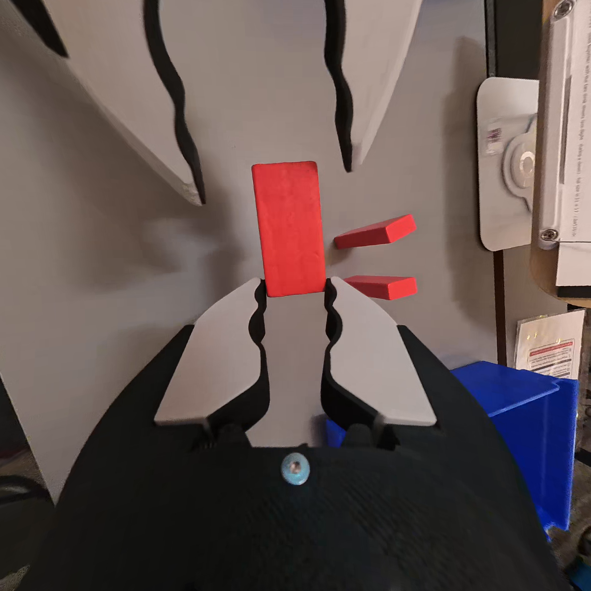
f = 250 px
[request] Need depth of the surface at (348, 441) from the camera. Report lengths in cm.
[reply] 5.8 centimeters
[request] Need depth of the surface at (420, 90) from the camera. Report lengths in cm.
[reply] 30.0 centimeters
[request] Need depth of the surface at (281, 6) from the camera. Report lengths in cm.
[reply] 24.1 centimeters
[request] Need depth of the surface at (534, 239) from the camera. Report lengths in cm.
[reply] 26.7 centimeters
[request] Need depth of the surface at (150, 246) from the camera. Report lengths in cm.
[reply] 23.0 centimeters
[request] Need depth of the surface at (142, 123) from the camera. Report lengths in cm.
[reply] 7.8 centimeters
